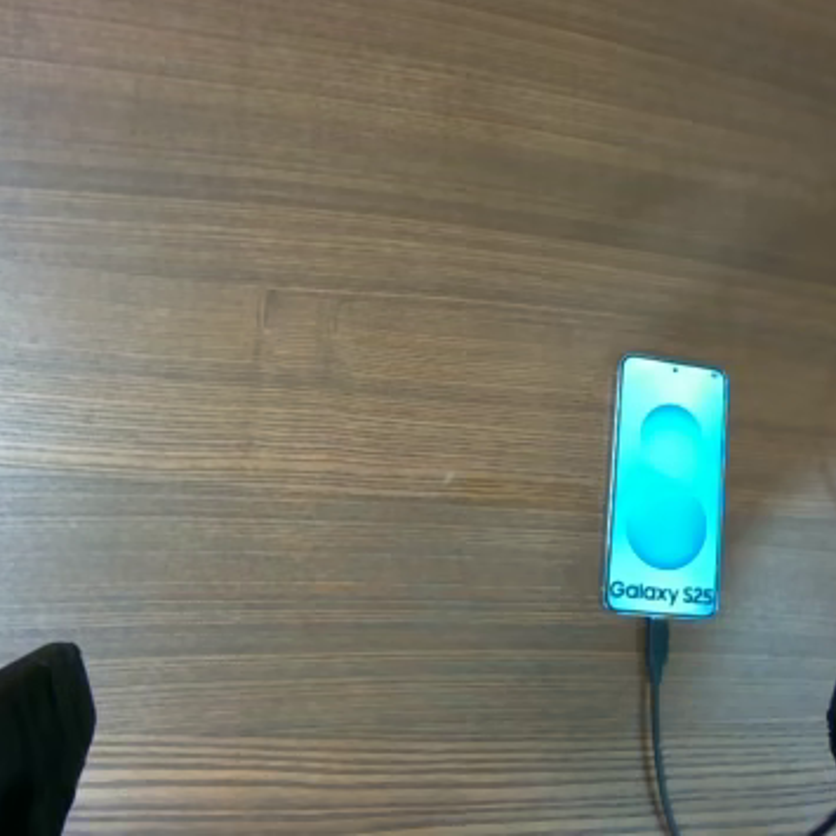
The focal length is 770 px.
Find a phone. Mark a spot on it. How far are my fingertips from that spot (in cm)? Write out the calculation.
Where the fingertips would meet: pixel (460, 684), depth ≈ 9.5 cm
Phone: pixel (662, 556), depth ≈ 43.0 cm
Ahead = object depth − fingertip depth = 43.0 − 9.5 = 33.5 cm
Right of the fingertips ≈ 11.1 cm
Down from the fingertips ≈ 4.7 cm
Straight-line distance = √(ahead² + right² + down²) = √(33.5² + 11.1² + 4.7²) = 35.6 cm
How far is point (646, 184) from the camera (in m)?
0.47
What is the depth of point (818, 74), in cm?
52.0
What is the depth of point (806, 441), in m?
0.47
